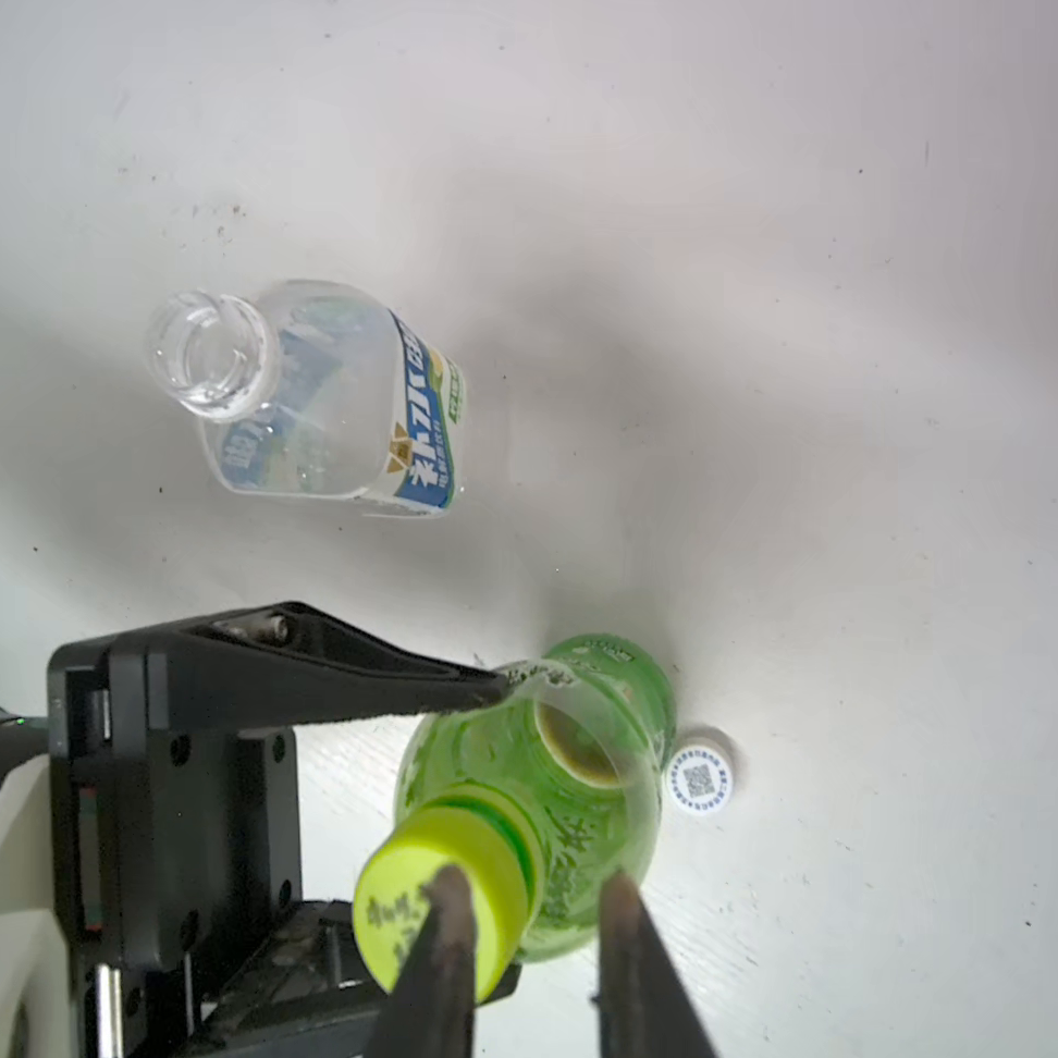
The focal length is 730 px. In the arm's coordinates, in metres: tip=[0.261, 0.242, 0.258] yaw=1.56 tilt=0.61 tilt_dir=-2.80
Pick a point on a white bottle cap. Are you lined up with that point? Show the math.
White bottle cap: pixel (702, 779)
Spot straight below the gripper: (653, 692)
Error right in the image ~ 0.019 m
Error up in the image ~ -0.039 m
Image right, in the arm's axes = (cos(yaw), sin(yaw)) = (cos(1.56), sin(1.56)) = (0.011, 1.000)
Image up, in the arm's axes = (-sin(yaw), cos(yaw)) = (-1.000, 0.011)
Move = error right * image right + error up * image up = 0.019 * (0.011, 1.000) + (-0.039) * (-1.000, 0.011) = (0.039, 0.019) m
Goal = tip + move = (0.261, 0.242) + (0.039, 0.019) = (0.300, 0.261) m
Distance to move = sqrt(0.039**2 + 0.019**2) = 0.043 m
Lined up (within 0.02 m)? 0.043 >= 0.02, so no
